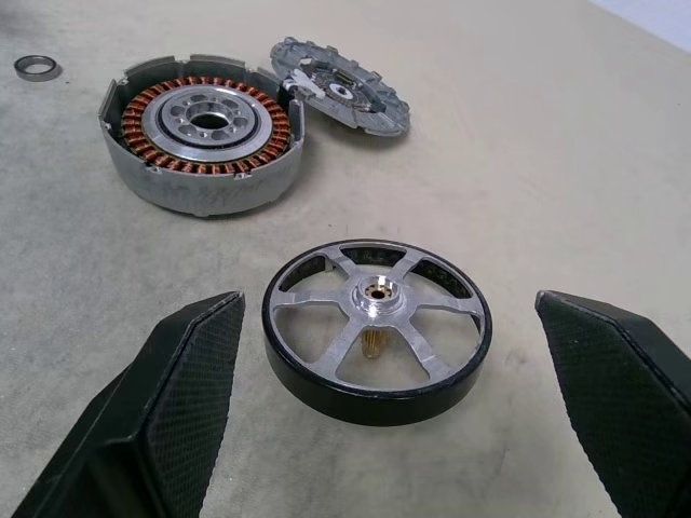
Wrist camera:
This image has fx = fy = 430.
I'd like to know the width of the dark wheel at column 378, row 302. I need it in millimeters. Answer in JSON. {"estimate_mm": 79}
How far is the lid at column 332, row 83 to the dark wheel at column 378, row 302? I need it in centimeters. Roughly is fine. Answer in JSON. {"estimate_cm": 16}
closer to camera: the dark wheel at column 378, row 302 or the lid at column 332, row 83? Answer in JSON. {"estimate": "dark wheel"}
